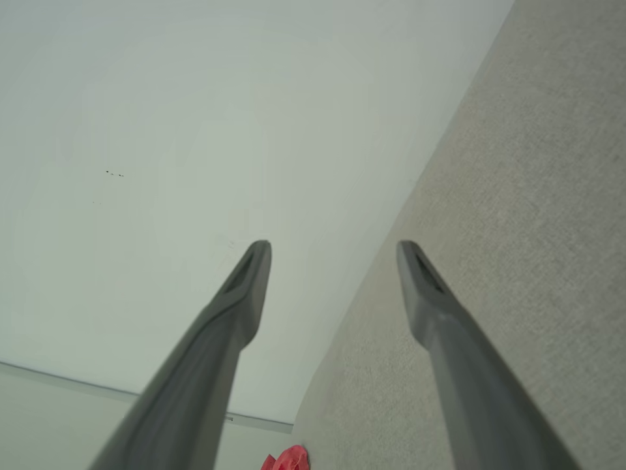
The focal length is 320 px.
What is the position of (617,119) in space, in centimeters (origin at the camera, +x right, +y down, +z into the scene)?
(16.8, -6.4, 15.9)

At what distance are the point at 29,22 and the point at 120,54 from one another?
155mm

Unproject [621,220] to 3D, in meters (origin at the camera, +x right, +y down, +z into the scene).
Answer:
(0.153, -0.007, 0.145)

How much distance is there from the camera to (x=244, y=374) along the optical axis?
0.981 metres

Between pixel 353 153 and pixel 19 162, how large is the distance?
0.682m

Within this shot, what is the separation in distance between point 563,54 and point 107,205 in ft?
2.605

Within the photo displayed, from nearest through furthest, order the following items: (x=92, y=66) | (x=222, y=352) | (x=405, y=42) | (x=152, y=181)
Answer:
(x=222, y=352)
(x=405, y=42)
(x=92, y=66)
(x=152, y=181)

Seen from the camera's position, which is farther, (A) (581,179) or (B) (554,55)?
(B) (554,55)

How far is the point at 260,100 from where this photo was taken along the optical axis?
54.9cm

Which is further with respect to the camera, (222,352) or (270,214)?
(270,214)

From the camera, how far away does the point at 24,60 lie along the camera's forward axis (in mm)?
549

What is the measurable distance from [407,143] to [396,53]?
0.491 ft

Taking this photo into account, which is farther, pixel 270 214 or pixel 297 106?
pixel 270 214

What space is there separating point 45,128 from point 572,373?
0.840 metres

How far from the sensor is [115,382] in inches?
42.26

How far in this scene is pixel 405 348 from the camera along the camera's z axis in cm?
30.6

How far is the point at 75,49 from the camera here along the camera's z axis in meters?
0.533

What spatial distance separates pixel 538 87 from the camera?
0.229 m

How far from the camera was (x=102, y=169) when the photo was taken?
0.652 metres

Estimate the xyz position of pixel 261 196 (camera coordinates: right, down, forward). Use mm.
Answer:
(-104, -79, 649)

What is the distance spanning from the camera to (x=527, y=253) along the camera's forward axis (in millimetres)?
195

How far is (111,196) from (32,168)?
6.62 inches

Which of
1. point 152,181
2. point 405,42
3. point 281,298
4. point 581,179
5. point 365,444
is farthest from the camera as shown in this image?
point 281,298
